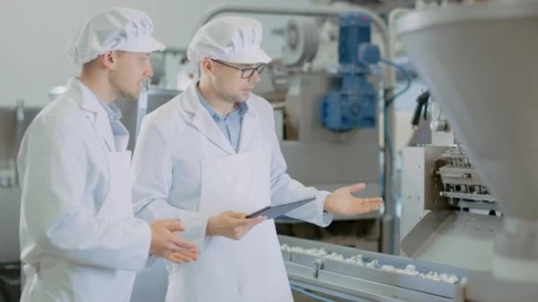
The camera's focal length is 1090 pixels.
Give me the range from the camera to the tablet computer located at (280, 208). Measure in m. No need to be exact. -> It's roughly 3.29 meters from the lens.
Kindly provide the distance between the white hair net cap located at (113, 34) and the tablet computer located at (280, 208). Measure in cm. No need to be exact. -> Straight line: 72 centimeters.
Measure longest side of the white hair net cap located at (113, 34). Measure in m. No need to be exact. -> It comes to about 0.25 meters.
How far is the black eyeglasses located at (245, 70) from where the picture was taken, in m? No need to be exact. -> Roughly 3.58 meters from the viewpoint.
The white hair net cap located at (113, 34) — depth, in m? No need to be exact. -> Maybe 3.20 meters.
